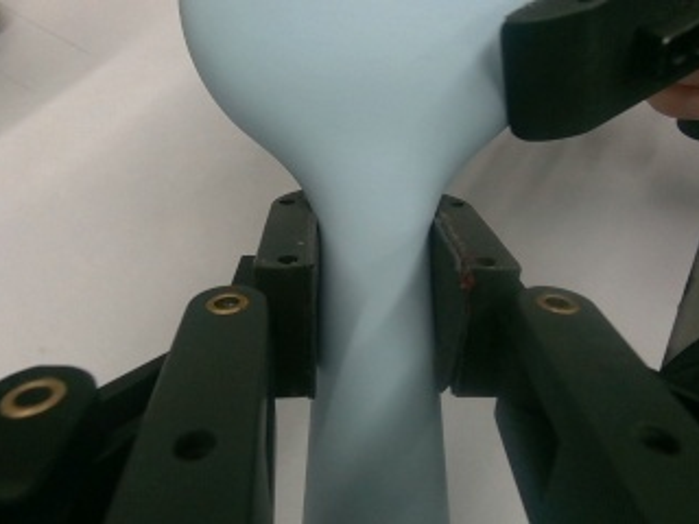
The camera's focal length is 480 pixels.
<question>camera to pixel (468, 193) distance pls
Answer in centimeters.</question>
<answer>The depth is 20.0 centimetres.</answer>
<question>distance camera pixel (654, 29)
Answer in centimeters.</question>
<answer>It's 7.6 centimetres away.</answer>
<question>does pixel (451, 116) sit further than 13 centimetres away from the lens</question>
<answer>Nope</answer>
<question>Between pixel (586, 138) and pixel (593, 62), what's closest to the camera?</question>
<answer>It's pixel (593, 62).</answer>
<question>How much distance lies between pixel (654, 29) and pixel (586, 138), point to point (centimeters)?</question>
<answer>Roughly 15.9 centimetres.</answer>
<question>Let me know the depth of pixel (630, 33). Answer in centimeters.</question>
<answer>Maybe 7.7 centimetres.</answer>
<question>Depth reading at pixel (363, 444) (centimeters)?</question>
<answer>8.9 centimetres or so.</answer>
